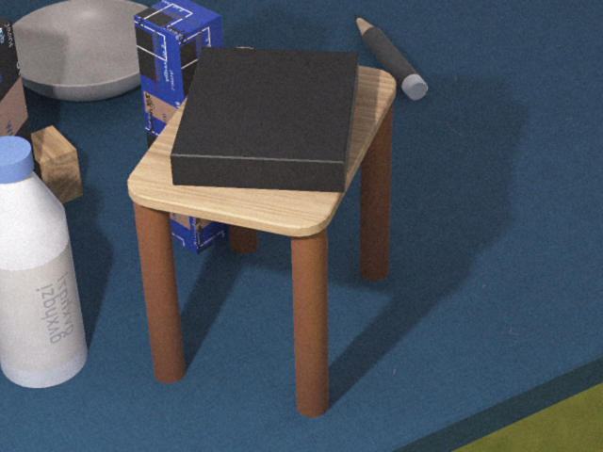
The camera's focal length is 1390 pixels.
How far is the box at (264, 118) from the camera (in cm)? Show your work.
Physical size ≈ 10.1 cm
Edge pixels: (182, 115), (352, 122)
Size in pixels = √((352 − 182)² + (122 − 115)²) = 170 px
Depth = focal length × physical size ÷ size in pixels = 1390 × 10.1 ÷ 170 = 82.6 cm
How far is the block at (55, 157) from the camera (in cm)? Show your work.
Physical size ≈ 5.9 cm
Edge pixels: (50, 126), (64, 203)
Size in pixels = √((64 − 50)² + (203 − 126)²) = 78 px
Depth = focal length × physical size ÷ size in pixels = 1390 × 5.9 ÷ 78 = 105.1 cm
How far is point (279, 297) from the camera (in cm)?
96.8
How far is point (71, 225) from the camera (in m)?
1.035
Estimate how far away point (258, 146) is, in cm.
79.7
